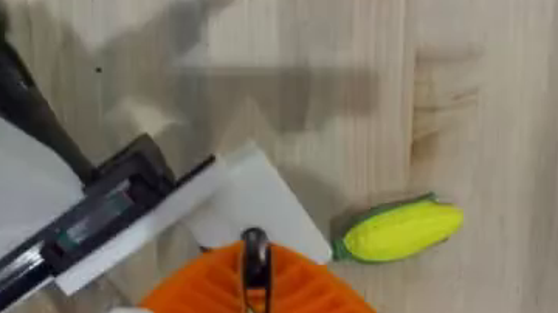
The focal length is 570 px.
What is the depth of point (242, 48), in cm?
37.2
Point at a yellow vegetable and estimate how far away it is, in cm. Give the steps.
Location: (400, 227)
Opposite edges: (391, 203), (404, 257)
Span in the image = sqrt((404 - 391)^2 + (257 - 203)^2) = 56 px
Physical span ≈ 3.8 cm
Distance = focal length * physical span / span in the image = 570 * 3.8 / 56 = 38.7 cm
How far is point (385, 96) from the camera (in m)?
0.385
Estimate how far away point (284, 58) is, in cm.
37.5
